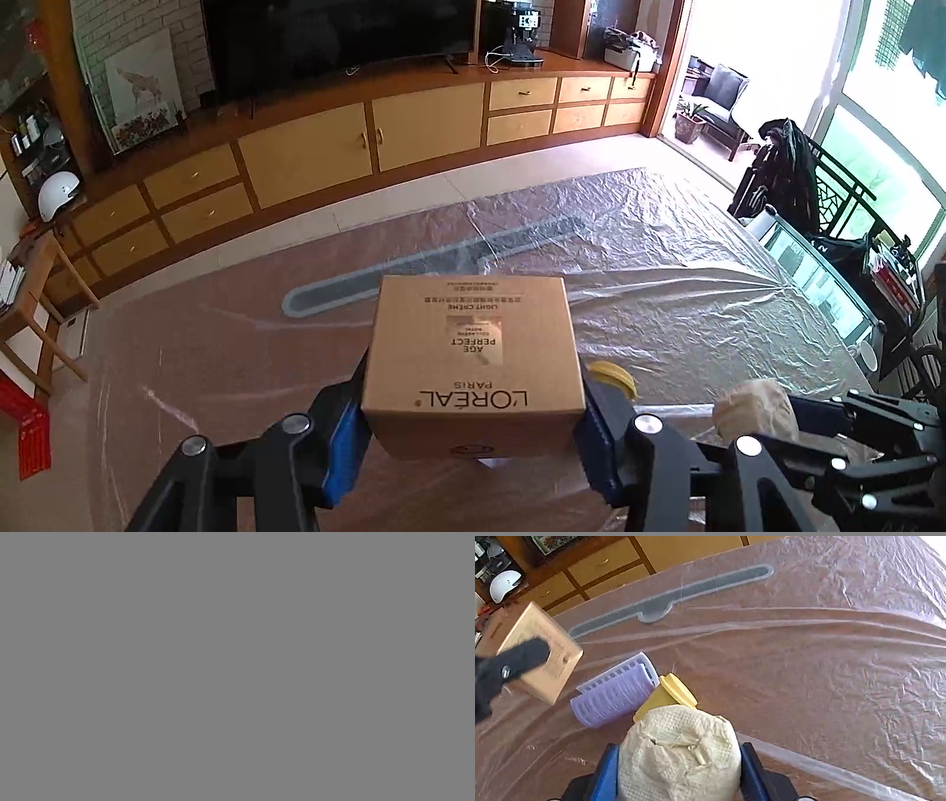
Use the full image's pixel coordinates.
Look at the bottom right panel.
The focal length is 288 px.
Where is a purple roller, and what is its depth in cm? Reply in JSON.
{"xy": [616, 694], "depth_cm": 22.2}
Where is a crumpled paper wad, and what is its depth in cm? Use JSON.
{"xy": [677, 770], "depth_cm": 10.5}
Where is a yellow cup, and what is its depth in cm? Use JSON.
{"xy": [671, 694], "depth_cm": 19.9}
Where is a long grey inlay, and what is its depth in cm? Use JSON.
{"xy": [671, 598], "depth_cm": 31.9}
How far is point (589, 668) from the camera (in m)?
0.303
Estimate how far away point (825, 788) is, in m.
0.152
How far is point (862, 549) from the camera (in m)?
0.253
